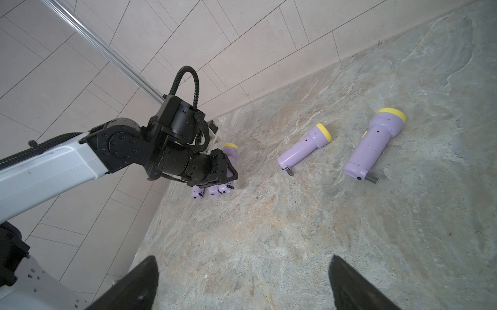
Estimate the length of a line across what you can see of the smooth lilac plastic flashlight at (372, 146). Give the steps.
Actual size ≈ 12.3 cm
Opposite edges: (358, 179), (391, 108)
Apparent size = √((391 − 358)² + (179 − 108)²) = 78 px
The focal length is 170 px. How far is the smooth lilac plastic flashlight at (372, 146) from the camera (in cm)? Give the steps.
Distance = focal length × actual size / apparent size = 170 × 12.3 / 78 = 26.8 cm
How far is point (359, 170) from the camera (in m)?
0.288
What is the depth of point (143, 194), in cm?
78.5
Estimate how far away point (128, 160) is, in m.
0.274
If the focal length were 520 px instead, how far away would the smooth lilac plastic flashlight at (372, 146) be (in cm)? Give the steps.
Distance = focal length × actual size / apparent size = 520 × 12.3 / 78 = 82.0 cm
